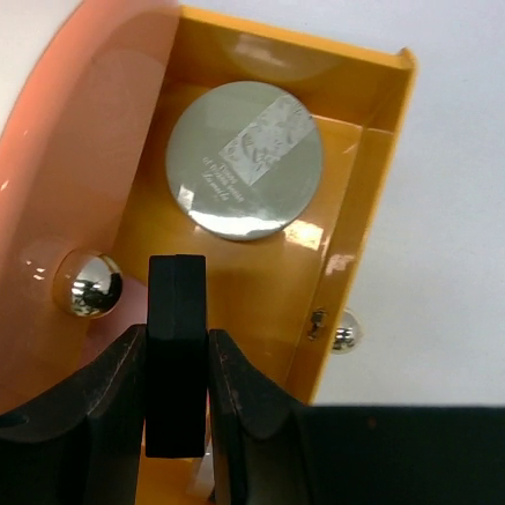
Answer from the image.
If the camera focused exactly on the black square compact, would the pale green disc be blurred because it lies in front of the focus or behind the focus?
Behind the focus
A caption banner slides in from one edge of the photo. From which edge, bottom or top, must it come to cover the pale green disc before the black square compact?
Top
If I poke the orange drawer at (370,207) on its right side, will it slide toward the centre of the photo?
Yes
